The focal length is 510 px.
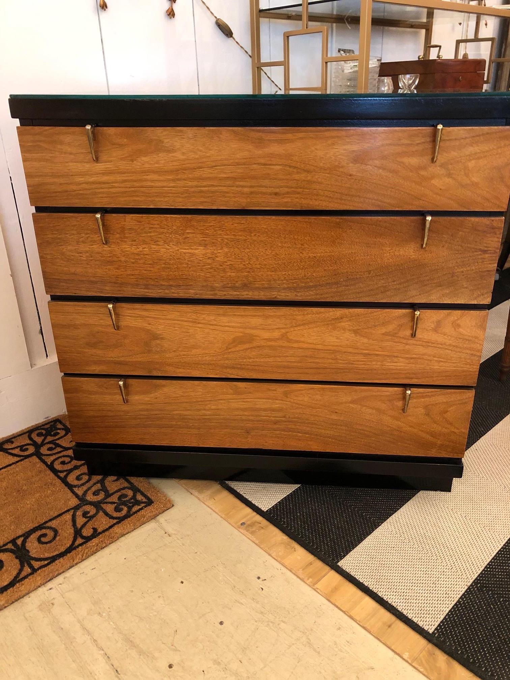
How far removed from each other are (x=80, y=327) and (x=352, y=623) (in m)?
0.73

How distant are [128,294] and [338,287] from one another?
1.31ft

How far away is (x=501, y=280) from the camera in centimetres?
243

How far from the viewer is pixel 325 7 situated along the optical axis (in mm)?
1365

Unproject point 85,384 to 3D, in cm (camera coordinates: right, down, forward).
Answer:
(-35, 9, 106)

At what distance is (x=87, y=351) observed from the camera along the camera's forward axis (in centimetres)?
103

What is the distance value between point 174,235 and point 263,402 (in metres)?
0.38

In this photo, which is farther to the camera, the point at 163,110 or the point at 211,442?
the point at 211,442

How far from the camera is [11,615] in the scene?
876 millimetres

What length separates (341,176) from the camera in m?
0.86

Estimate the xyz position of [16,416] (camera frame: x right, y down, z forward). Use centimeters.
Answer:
(-64, 21, 137)

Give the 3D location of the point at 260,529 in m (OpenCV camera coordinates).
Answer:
(0.01, 0.39, 1.04)

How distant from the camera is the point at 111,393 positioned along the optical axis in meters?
1.07

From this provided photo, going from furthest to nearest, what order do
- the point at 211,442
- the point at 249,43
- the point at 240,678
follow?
the point at 249,43, the point at 211,442, the point at 240,678

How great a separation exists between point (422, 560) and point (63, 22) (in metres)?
1.37

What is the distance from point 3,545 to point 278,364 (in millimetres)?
653

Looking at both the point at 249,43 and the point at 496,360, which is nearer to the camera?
the point at 249,43

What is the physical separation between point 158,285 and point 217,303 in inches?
4.6

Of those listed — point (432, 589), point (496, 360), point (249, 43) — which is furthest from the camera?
point (496, 360)

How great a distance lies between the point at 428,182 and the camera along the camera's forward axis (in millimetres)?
852

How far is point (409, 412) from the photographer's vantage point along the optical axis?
1023mm

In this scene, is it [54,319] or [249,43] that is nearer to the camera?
[54,319]

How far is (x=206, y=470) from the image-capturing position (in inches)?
45.6
